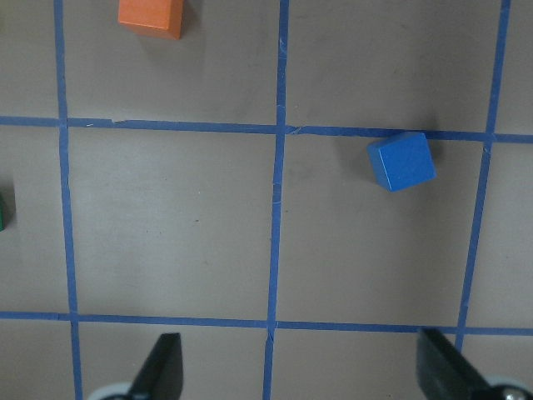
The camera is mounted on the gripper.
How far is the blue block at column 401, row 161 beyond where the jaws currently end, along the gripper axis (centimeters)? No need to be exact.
24 centimeters
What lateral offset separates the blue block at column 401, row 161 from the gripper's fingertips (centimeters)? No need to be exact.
12 centimeters to the right
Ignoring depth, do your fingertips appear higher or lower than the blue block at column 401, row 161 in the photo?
lower
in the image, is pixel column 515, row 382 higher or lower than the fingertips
lower
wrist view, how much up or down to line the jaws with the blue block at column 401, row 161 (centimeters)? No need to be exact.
7 centimeters up
